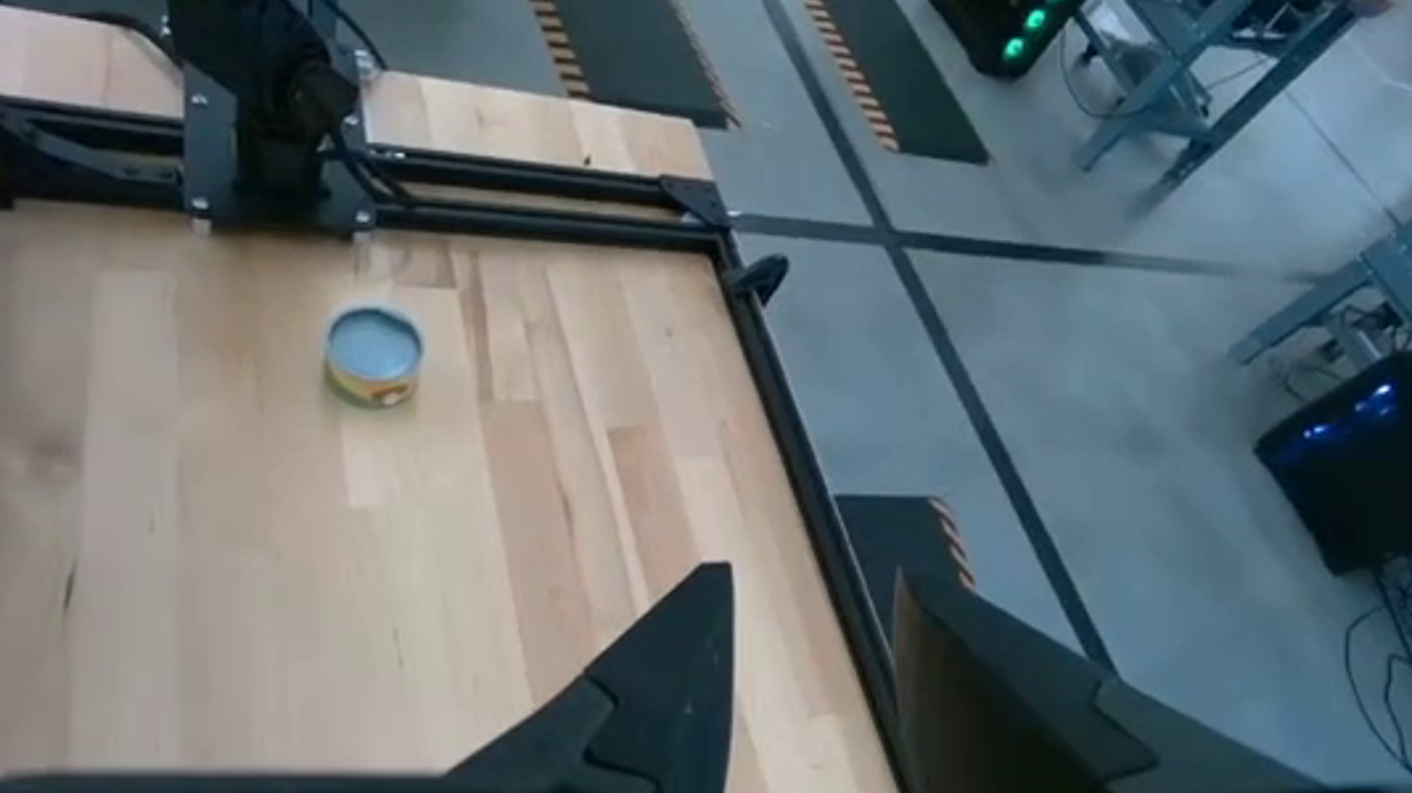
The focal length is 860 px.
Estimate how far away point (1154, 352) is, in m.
2.76
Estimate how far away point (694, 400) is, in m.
0.71
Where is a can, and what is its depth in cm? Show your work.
Position in the image: (371, 352)
Edge pixels: (374, 307), (374, 405)
Span in pixels = 405 - 307 = 98 px
True span: about 7.0 cm
Distance = focal length * true span / span in pixels = 860 * 7.0 / 98 = 61.4 cm
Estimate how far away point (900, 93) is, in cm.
296.9
